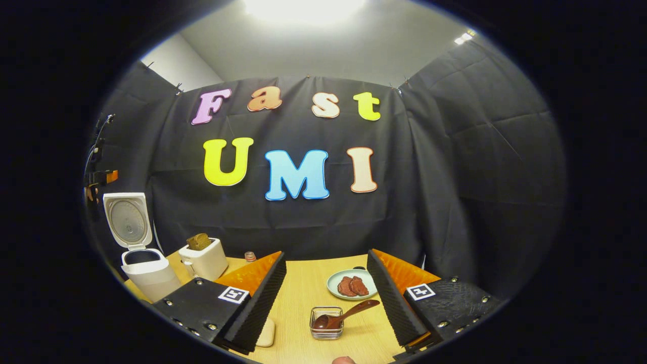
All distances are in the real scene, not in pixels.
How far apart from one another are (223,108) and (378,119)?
3.522 ft

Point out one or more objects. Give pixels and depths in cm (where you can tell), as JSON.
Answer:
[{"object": "small clear holder", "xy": [326, 323]}, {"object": "wooden spoon", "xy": [349, 313]}, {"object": "small jar", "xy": [249, 256], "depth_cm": 38.5}, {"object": "beige block", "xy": [266, 333]}, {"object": "white toaster", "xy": [206, 260], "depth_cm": 42.2}, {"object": "pale green plate", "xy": [334, 284], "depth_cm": 49.2}]

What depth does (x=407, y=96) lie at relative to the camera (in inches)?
39.79

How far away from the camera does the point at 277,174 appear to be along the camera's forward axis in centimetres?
86.4

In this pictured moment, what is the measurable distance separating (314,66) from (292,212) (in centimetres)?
225.9

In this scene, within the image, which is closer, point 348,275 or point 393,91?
point 348,275

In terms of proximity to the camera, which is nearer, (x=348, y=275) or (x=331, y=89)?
(x=348, y=275)

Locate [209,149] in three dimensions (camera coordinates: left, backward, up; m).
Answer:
(0.702, -0.776, 0.242)

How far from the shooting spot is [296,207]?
0.861 m

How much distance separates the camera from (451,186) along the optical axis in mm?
651

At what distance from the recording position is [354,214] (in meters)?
0.897

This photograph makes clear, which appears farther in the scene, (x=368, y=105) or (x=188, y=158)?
(x=368, y=105)

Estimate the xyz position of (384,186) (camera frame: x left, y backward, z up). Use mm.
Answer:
(-361, -946, -7)

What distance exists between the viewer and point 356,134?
38.67 inches

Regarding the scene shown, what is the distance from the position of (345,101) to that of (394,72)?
1.622 m

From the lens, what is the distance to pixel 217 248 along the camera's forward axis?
52.3cm

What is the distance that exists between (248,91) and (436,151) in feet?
4.168

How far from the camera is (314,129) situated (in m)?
0.933
